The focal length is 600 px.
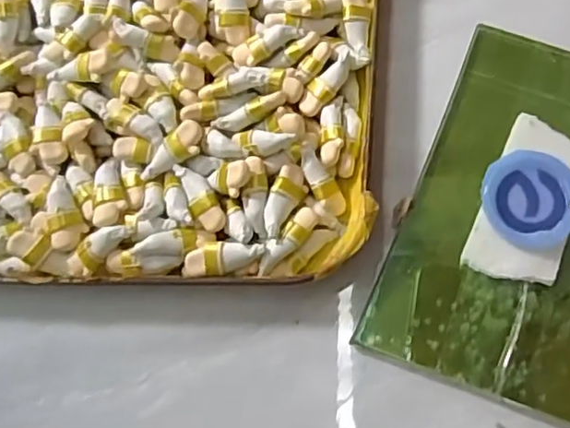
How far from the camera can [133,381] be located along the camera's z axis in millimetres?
182

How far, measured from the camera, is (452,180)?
17.3 centimetres

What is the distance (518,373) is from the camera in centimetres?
15.4

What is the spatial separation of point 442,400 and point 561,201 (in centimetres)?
6.2

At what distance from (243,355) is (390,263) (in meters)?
0.05

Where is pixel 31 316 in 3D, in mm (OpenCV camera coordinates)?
(-73, 29, 195)

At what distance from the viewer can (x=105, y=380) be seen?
184 millimetres

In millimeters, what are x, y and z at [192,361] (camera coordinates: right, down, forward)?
(-24, 40, 179)

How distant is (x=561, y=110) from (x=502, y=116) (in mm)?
17

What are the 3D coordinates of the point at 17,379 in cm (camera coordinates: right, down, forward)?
(-7.4, 4.6, 19.1)

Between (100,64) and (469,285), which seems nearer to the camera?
(469,285)

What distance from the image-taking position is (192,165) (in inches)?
7.13

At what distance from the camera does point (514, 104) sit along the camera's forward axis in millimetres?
172

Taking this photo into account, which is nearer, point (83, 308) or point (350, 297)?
point (350, 297)

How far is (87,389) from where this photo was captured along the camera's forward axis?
0.18 meters

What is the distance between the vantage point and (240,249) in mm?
169

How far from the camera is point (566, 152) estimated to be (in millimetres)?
162

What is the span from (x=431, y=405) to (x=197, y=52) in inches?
4.78

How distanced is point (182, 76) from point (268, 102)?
0.03 meters

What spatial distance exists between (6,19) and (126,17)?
0.04m
